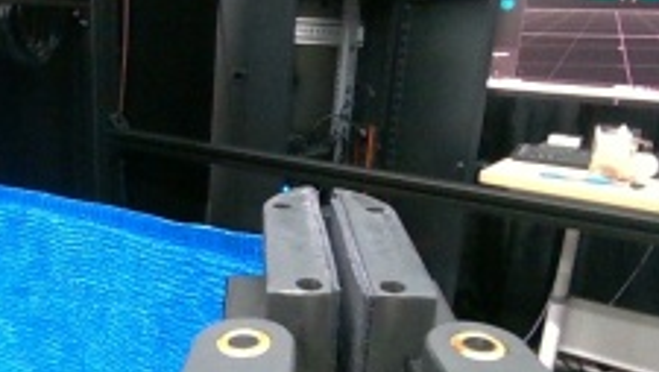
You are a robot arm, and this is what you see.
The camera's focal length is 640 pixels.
0.45ft: is the spot at pixel (405, 303) farther than that from the camera? Write 1 for yes and 0 for no.

0

what depth is the spot at pixel (560, 142) at
In feet, please.

5.0

how far is the spot at pixel (560, 142) from the spot at pixel (634, 186) in real life
In feet, please.

1.2

Give the depth of the spot at pixel (57, 177) relative to the camera. In feet, please.

4.8

